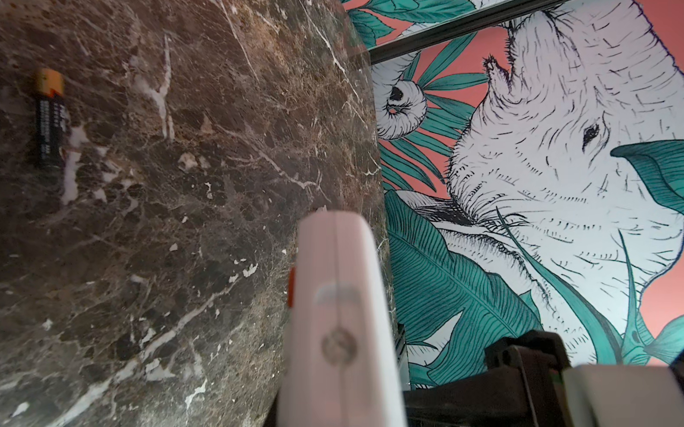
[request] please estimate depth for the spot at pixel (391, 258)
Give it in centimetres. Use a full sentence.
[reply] The range from the camera to the spot at pixel (391, 258) is 84.0 cm.
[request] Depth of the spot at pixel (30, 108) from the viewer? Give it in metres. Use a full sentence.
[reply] In camera coordinates, the spot at pixel (30, 108) has a depth of 0.129 m.
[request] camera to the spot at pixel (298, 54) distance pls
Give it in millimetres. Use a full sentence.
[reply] The distance from the camera to the spot at pixel (298, 54) is 392 mm.
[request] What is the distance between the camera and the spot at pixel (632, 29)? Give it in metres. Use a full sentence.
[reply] Looking through the camera, the spot at pixel (632, 29) is about 0.658 m away.
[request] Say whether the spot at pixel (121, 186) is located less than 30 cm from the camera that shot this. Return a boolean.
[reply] true
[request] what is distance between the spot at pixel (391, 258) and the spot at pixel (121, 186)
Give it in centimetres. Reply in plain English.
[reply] Straight-line distance, the spot at pixel (391, 258) to the spot at pixel (121, 186): 73.9 cm.
